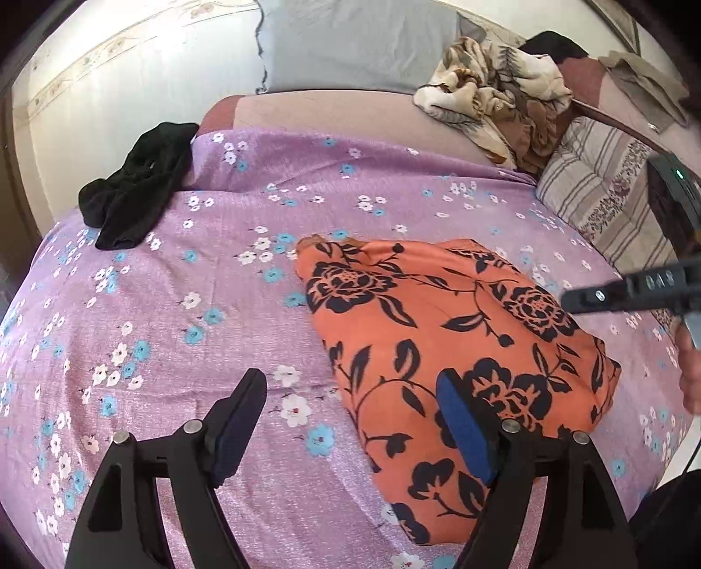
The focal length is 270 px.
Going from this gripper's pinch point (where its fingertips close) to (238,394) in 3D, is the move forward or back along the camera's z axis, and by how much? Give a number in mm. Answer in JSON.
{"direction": "back", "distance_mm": 37}

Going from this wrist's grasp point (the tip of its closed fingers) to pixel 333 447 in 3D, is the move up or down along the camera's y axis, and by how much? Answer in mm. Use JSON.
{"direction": "down", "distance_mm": 68}

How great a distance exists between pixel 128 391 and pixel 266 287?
18.4 cm

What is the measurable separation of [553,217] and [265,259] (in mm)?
645

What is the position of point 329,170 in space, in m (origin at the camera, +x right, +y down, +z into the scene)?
(-0.040, -0.259, 0.491)

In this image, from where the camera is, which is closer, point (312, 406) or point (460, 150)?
point (312, 406)

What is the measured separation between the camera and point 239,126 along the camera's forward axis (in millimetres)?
419

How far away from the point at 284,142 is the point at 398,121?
0.815 feet

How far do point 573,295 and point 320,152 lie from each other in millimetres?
478

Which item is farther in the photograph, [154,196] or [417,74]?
[417,74]

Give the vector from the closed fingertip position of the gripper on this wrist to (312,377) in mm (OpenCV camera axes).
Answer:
(-30, 27, 79)

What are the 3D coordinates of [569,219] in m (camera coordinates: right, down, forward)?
(0.547, -0.203, 0.478)

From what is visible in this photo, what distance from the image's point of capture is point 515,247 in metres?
0.37

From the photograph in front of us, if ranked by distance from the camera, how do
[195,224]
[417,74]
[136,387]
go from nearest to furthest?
[136,387] < [195,224] < [417,74]

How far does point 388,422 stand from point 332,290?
115 mm

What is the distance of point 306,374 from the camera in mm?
211

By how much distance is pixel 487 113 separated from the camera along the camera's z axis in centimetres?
50.8

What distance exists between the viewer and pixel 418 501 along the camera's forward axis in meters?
0.10

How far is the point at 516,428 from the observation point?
0.07 m

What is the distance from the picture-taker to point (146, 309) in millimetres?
246

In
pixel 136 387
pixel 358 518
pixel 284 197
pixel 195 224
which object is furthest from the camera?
pixel 284 197

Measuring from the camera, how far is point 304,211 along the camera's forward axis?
0.40 m

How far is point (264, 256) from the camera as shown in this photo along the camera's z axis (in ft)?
1.05

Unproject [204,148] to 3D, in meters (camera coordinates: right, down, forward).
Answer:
(-0.287, -0.304, 0.416)

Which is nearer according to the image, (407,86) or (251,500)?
(251,500)

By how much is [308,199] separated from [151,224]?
11.19 inches

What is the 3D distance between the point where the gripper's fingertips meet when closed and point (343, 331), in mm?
52
